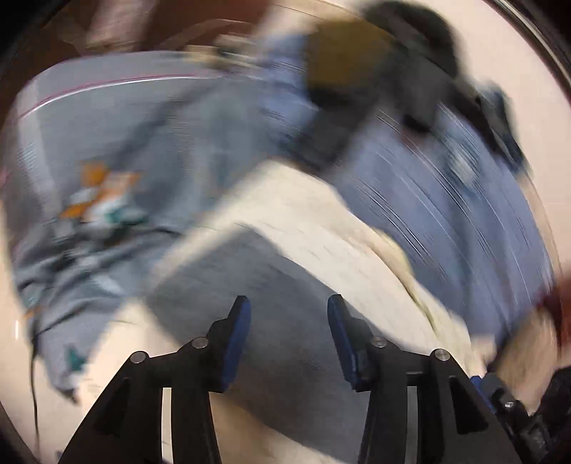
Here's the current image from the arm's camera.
Q: How far does the camera sit from the spot at pixel (321, 221) (cm)? Round it. Digits only.
A: 39
Q: If I'm looking through this camera, how far away is the spot at pixel (446, 200) (cm)? Round it. Digits only.
A: 39
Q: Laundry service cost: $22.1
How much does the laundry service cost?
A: $22.1
Q: the spot at pixel (254, 116) further than 70 cm from cam
A: nope
Q: What is the depth value of the grey-blue printed garment at pixel (107, 171) (cm)? Round it. Digits only.
A: 16
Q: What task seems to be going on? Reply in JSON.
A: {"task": "handling clothes"}
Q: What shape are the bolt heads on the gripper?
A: Round
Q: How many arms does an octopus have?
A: Eight
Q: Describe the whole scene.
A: Several pieces of cloth, mostly grey and blue, lie on a pale surface, and the one on the left has a colourful print. Black gripper fingers reach in from the bottom edge. Much of the picture is blurry.
